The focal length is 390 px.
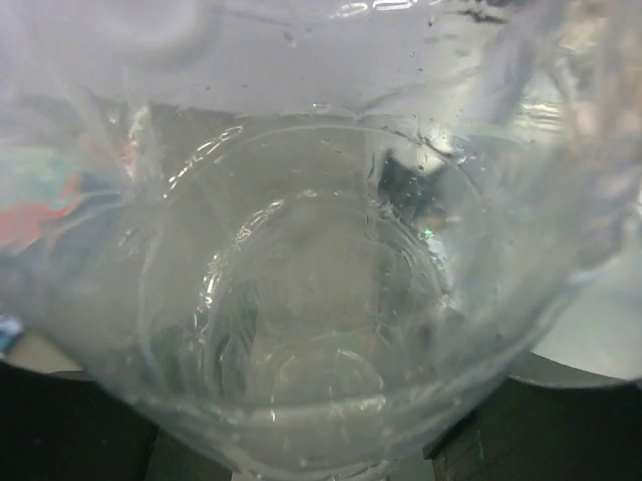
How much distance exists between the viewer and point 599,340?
422mm

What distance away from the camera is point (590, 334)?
1.402 ft

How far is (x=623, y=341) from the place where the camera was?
416mm

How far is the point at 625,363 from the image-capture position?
1.323ft
